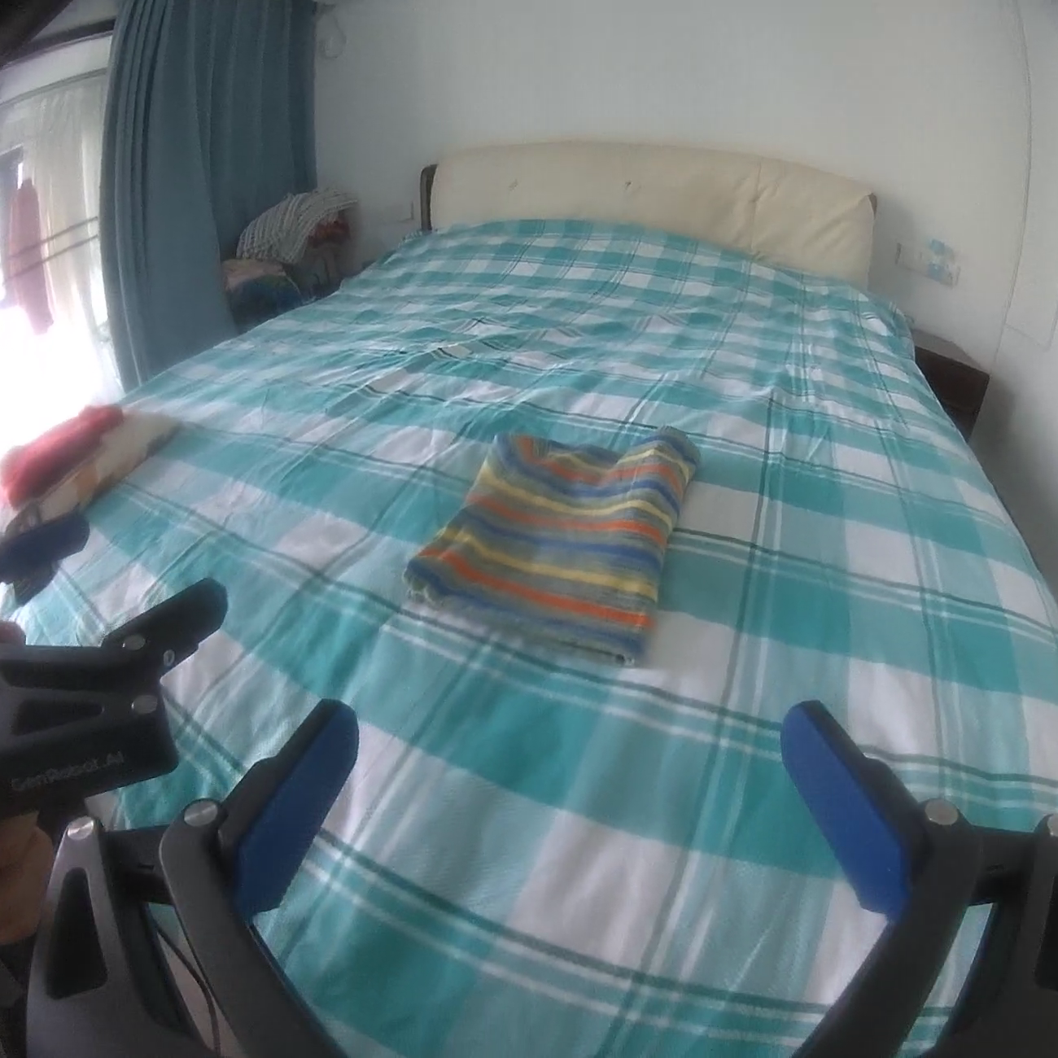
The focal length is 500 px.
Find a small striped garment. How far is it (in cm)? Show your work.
Position in the image: (557, 541)
Edges: (469, 491), (666, 550)
Span in pixels = √((666 − 469)² + (550 − 491)²) = 206 px
Real span ≈ 18.0 cm
Depth = focal length × real span ÷ span in pixels = 500 × 18.0 ÷ 206 = 43.7 cm
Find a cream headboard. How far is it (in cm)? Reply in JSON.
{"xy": [793, 215], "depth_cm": 121.1}
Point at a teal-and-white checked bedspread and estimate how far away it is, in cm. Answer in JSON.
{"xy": [561, 854], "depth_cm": 23.9}
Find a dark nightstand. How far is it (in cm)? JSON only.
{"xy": [959, 383], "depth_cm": 116.3}
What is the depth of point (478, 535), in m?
0.406
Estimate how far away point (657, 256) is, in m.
1.292
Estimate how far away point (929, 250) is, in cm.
119.1
